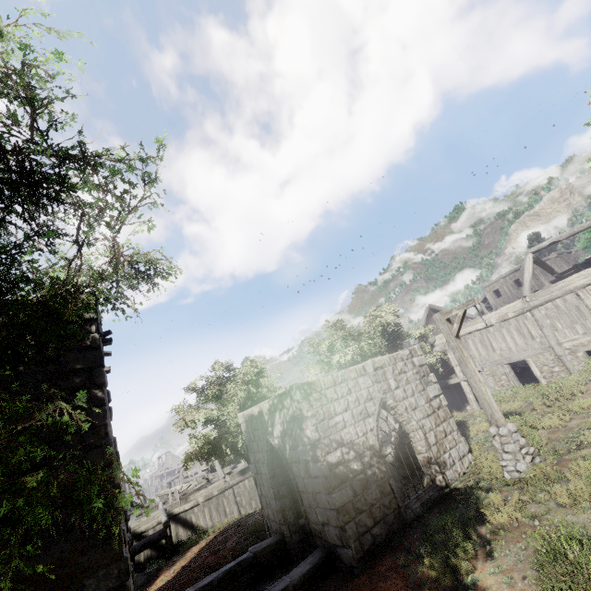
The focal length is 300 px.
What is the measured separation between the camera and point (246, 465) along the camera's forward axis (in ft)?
87.1

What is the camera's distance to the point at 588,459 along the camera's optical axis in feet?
23.5

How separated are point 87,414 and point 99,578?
293 centimetres

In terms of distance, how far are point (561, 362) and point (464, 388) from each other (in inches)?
206

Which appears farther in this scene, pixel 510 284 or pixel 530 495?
pixel 510 284

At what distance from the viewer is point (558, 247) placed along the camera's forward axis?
251 feet

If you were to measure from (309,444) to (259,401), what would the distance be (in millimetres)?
8749

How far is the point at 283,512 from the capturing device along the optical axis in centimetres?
1061

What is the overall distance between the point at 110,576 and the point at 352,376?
7.41m

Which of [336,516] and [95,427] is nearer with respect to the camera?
[95,427]

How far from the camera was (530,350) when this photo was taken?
58.3 ft

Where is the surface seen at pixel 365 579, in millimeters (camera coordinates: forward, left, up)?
(6980, -1647, -6708)

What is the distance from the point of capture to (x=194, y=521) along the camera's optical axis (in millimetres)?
21609

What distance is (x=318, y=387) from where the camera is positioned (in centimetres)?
920

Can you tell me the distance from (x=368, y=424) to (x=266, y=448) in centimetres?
408

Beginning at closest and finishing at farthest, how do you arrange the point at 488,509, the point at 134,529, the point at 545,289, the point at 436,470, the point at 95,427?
the point at 95,427 < the point at 488,509 < the point at 436,470 < the point at 545,289 < the point at 134,529

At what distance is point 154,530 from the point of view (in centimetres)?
2053

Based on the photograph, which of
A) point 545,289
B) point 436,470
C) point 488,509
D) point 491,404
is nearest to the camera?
point 488,509

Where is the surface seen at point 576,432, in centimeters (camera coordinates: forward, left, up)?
(930, -885, -432)

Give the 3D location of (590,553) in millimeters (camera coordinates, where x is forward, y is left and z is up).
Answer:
(4637, -4629, -4050)

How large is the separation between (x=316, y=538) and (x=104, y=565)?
5.82 m

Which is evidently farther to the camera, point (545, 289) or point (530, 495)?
point (545, 289)

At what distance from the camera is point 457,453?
1045 cm
